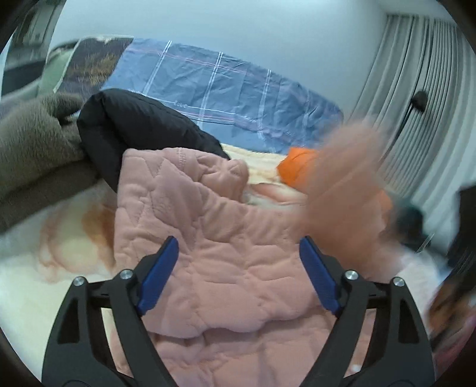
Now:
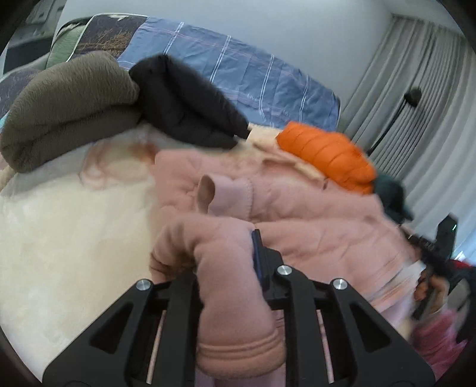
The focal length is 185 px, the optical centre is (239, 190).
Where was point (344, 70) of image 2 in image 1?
[345, 80]
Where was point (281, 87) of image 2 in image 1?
[281, 104]
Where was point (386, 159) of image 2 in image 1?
[396, 171]
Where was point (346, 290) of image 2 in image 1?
on the gripper
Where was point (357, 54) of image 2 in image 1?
[357, 60]
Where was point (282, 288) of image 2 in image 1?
on the gripper
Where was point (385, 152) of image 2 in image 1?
[394, 163]
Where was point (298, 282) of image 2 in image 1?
on the gripper
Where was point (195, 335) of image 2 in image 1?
on the gripper
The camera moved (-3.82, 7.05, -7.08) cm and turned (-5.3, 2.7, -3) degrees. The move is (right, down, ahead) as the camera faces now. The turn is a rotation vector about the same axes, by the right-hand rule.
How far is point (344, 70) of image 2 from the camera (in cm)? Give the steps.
Same point in image 1: (345, 80)
Lens distortion: too large to triangulate
Estimated depth ≈ 119.7 cm
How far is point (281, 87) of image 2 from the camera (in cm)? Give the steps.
Same point in image 1: (281, 104)
Lens distortion: too large to triangulate
Estimated depth ≈ 102.4 cm
